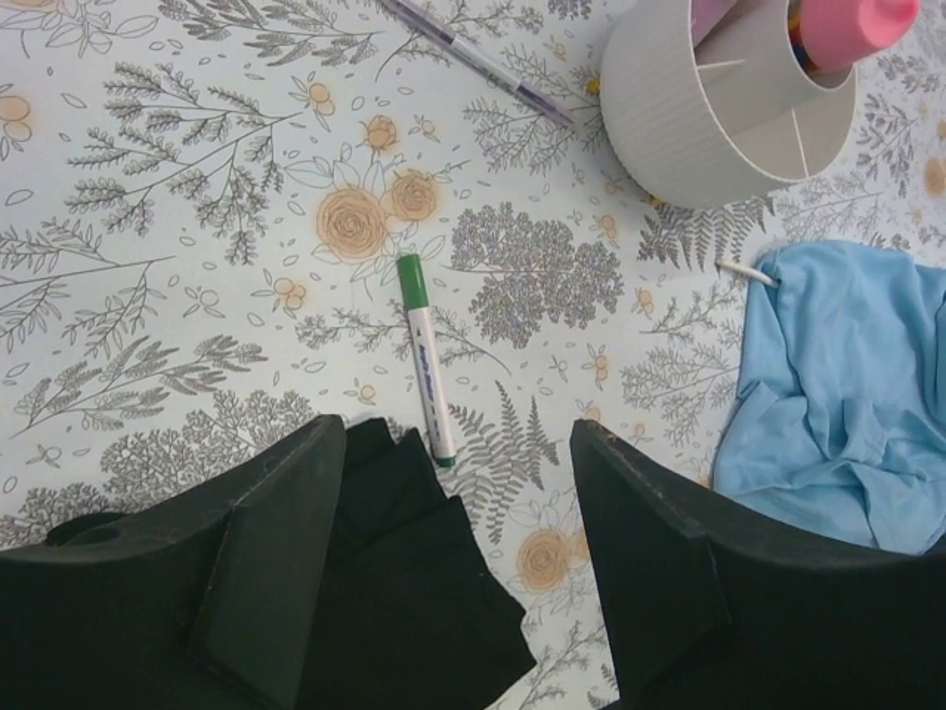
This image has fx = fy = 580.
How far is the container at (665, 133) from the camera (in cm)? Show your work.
True size ≈ 15.9 cm
Opposite edges: (600, 105), (855, 105)
Size in pixels = 855 − 600 = 255 px
Distance = focal length × true size / size in pixels = 580 × 15.9 / 255 = 36.2 cm
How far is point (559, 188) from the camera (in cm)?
37.9
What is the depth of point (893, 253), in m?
0.522
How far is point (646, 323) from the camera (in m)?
0.410
